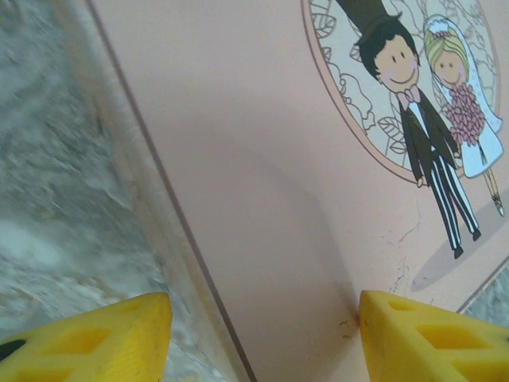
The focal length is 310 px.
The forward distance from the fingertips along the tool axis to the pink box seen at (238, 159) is 1.0 cm.
